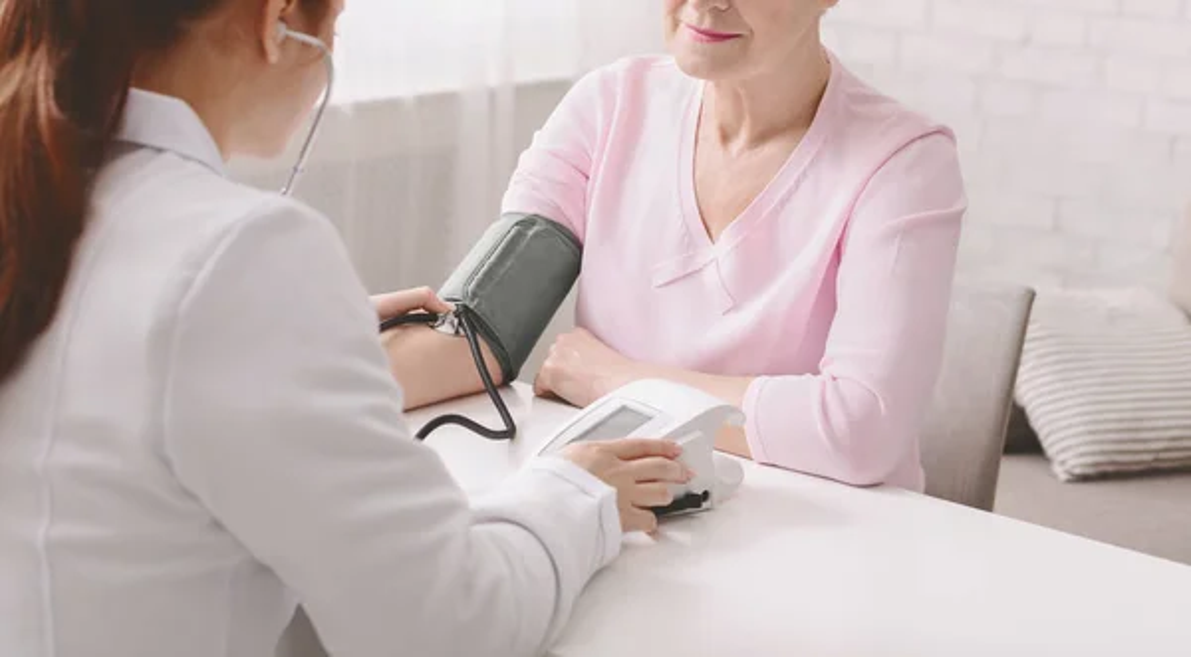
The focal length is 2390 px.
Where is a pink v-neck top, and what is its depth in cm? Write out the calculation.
Pixel: (771, 268)
Edge pixels: (552, 118), (933, 376)
Size in the image = √((933 - 552)² + (376 - 118)²) = 460 px
Real size ≈ 41.7 cm
Distance from the camera = focal length · real size / size in the image = 2390 · 41.7 / 460 = 216.7 cm
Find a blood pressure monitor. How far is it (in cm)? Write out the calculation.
Pixel: (665, 423)
Edge pixels: (588, 407), (743, 471)
Size in the image = √((743 - 588)² + (471 - 407)²) = 168 px
Real size ≈ 13.5 cm
Distance from the camera = focal length · real size / size in the image = 2390 · 13.5 / 168 = 192.1 cm
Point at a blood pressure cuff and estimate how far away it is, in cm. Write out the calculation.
Pixel: (515, 284)
Edge pixels: (505, 382), (542, 217)
Size in the image = √((542 - 505)² + (382 - 217)²) = 169 px
Real size ≈ 15.7 cm
Distance from the camera = focal length · real size / size in the image = 2390 · 15.7 / 169 = 222.0 cm
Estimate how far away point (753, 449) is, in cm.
203.9
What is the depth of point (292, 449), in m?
1.491
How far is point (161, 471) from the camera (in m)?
1.483
